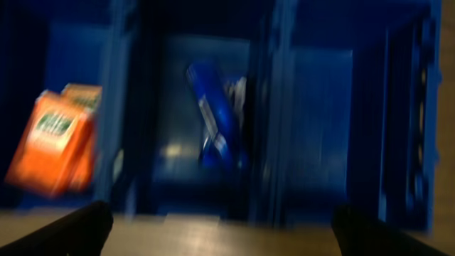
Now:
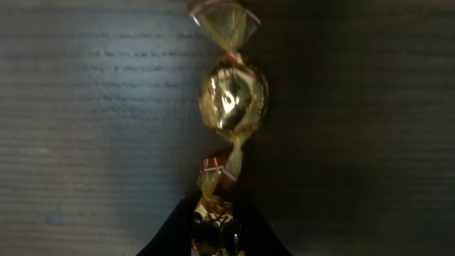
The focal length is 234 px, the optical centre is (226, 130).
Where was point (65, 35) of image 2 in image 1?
out of view
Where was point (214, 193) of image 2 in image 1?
moved
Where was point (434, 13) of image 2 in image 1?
out of view
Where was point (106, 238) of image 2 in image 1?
out of view
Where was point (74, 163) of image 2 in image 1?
out of view
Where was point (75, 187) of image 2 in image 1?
out of view
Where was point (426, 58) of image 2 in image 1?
out of view
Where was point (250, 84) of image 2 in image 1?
out of view
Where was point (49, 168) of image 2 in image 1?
out of view
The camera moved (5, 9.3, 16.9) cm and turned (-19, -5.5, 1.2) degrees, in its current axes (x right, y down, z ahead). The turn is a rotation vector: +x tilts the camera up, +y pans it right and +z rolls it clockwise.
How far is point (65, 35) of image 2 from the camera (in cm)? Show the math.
In image 1: out of view, so can't triangulate
Depth by eye ≈ 7.9 cm
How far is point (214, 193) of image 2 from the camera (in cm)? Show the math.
In image 1: it moved, so can't triangulate
Depth by eye ≈ 8.9 cm
